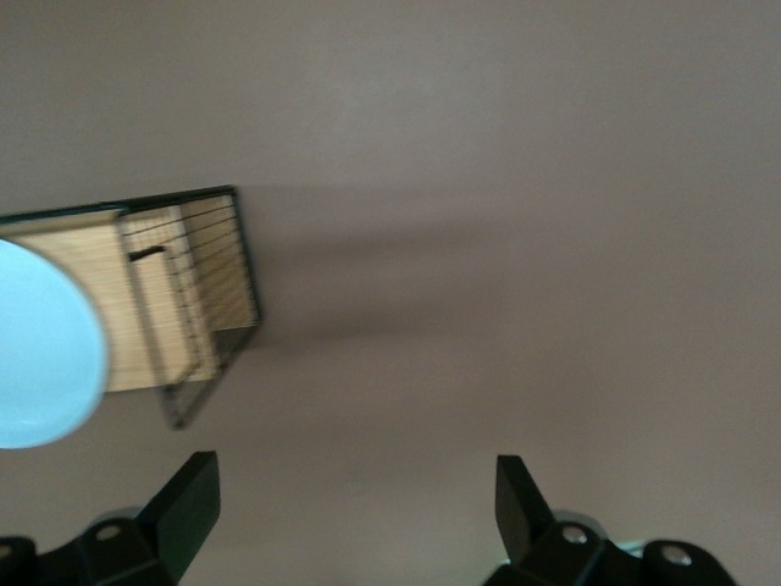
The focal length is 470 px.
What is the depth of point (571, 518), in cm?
64.8
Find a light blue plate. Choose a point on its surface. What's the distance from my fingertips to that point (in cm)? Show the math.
Where the fingertips would meet: pixel (362, 466), depth ≈ 16.4 cm
Light blue plate: pixel (38, 342), depth ≈ 38.0 cm
Forward = object depth - fingertip depth = 38.0 - 16.4 = 21.6 cm
Right of the fingertips ≈ -27.8 cm
Down from the fingertips ≈ -2.1 cm
Distance = √(forward² + right² + down²) = √(21.6² + (-27.8)² + (-2.1)²) = 35.3 cm
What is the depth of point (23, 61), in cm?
48.0
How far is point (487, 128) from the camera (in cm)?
50.6
